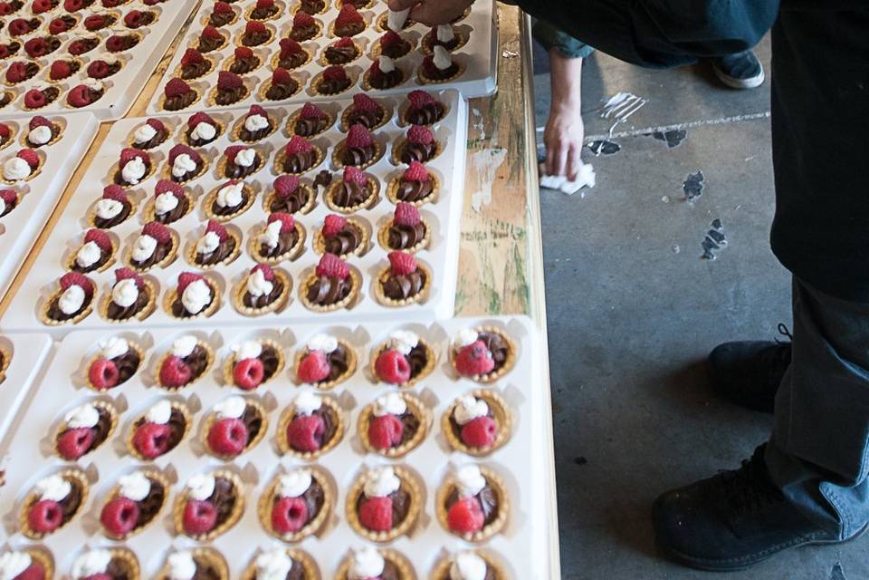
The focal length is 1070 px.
Query: So how long's the sneaker located at (730,521) in centimetres? Number only.
Result: 27
